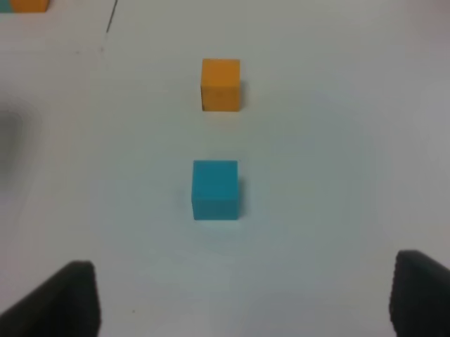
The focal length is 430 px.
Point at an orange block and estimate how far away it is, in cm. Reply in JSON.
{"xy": [221, 74], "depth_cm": 46.2}
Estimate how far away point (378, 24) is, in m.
0.58
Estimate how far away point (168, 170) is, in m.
0.44
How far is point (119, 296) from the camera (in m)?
0.36
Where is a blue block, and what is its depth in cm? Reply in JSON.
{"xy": [214, 177], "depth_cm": 38.2}
